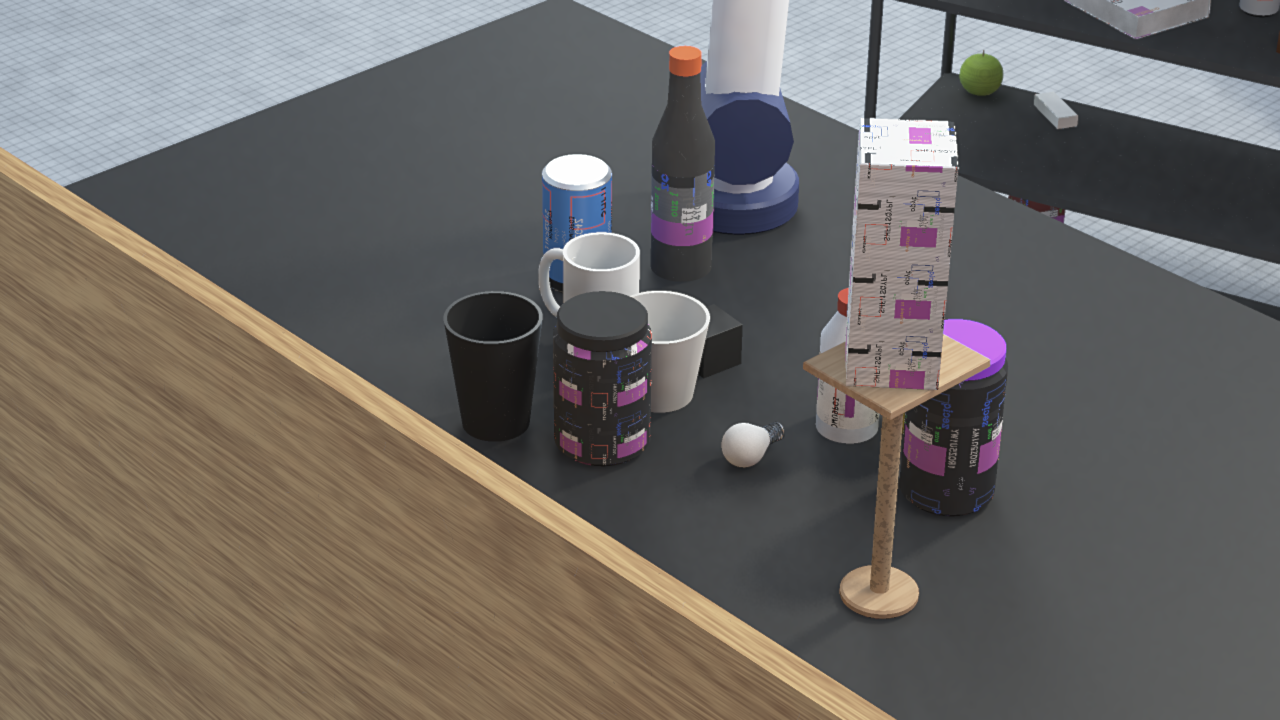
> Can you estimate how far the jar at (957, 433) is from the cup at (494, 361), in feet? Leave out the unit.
1.3
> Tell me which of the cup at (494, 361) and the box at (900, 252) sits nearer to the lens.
box
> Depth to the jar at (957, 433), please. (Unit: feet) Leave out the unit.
6.6
